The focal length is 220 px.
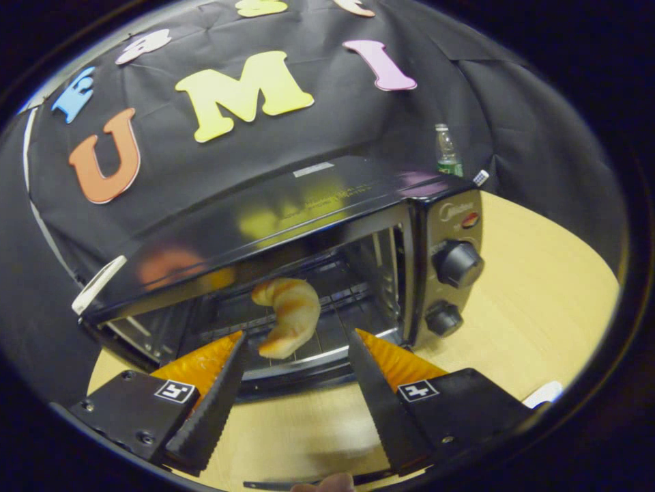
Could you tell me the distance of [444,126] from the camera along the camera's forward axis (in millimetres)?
398

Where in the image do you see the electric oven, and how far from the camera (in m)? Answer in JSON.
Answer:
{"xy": [295, 225], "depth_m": 0.127}

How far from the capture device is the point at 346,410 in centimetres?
16.3

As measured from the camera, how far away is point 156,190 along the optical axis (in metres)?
0.458

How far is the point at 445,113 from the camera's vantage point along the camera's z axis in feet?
1.968

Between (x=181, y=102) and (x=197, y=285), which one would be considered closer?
(x=197, y=285)

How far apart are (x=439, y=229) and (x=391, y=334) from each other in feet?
0.446

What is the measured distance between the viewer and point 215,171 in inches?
20.02

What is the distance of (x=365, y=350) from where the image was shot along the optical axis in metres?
0.110

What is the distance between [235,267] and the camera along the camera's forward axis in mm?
109

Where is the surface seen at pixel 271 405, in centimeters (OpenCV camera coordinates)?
(-5.4, 20.4, 17.7)

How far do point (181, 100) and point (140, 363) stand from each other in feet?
2.359

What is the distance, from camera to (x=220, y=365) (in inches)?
3.49

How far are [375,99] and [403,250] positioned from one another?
668mm

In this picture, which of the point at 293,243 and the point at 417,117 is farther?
the point at 417,117

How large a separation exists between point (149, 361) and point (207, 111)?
0.666 m

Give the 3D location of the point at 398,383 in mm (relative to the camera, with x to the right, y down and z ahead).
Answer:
(35, 68, 76)

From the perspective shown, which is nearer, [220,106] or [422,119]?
[220,106]

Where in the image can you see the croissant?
(287,316)

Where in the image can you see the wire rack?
(329, 335)
